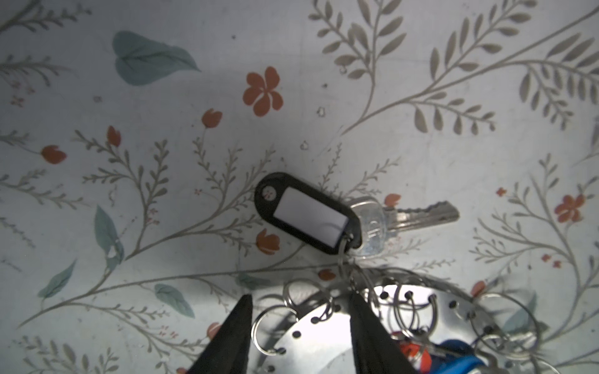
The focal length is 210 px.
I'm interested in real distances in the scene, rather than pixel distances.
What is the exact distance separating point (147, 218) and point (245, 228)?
44 millimetres

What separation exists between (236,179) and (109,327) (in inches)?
3.91

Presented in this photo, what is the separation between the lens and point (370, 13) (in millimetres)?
79

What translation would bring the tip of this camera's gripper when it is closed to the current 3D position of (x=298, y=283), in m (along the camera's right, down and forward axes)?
(0.000, -0.008, 0.007)

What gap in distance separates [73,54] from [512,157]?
0.18 meters

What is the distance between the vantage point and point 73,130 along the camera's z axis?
8.7 centimetres

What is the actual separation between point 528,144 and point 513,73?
0.03 metres

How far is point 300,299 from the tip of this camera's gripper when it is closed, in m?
0.009

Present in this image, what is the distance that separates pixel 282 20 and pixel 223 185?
6.6 centimetres

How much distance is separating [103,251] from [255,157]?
0.08 meters

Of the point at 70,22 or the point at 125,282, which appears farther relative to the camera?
the point at 125,282

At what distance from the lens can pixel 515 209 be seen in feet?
0.31

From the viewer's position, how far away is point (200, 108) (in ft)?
0.28

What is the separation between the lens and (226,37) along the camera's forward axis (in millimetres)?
81

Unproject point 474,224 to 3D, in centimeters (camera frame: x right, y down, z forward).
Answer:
(8.0, 1.6, 9.5)

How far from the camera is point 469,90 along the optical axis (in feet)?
0.28

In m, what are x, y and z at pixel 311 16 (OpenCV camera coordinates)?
(0.005, -0.060, 0.079)

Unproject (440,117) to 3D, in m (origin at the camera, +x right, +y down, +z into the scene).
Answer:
(0.058, -0.027, 0.086)

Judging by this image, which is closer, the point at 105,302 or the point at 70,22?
the point at 70,22

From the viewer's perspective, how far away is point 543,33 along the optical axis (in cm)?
8.0

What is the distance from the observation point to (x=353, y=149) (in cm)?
8.9

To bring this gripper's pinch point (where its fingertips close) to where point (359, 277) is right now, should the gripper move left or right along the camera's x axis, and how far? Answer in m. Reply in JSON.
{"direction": "right", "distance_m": 0.030}

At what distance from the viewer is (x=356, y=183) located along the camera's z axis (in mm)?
92

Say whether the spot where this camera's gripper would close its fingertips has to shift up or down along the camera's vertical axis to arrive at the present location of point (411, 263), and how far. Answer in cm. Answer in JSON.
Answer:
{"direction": "up", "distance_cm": 1.7}
